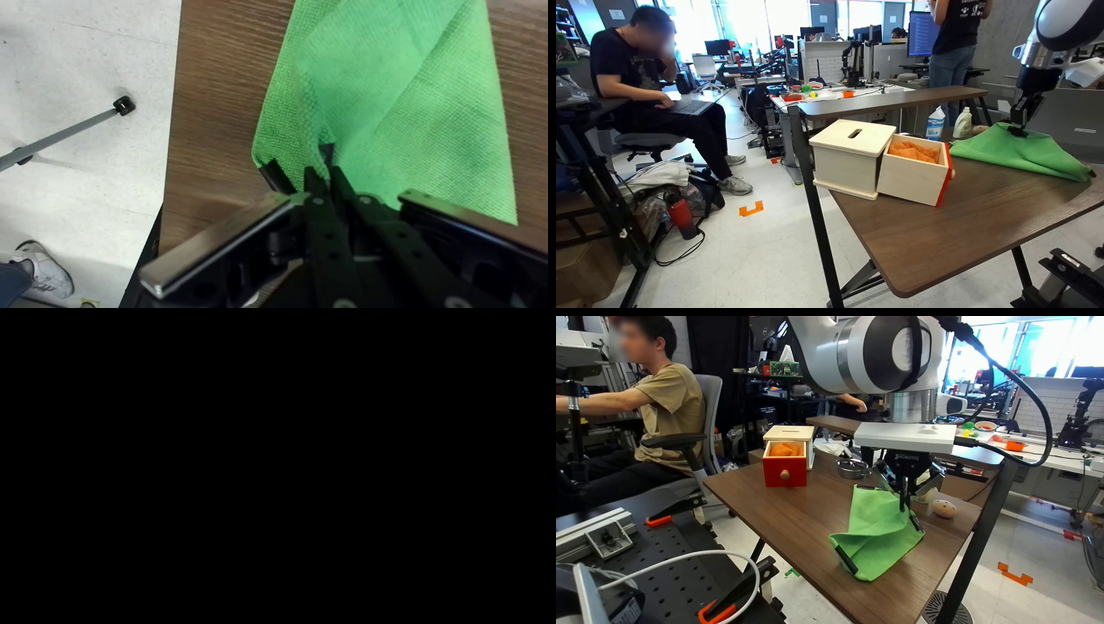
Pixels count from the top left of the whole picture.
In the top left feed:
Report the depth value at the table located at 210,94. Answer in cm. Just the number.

21.2

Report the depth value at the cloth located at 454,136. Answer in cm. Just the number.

19.7

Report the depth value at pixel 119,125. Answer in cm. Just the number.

106.5

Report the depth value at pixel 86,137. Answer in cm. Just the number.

109.7

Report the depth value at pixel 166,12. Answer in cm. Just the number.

90.0

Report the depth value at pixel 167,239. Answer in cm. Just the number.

26.7

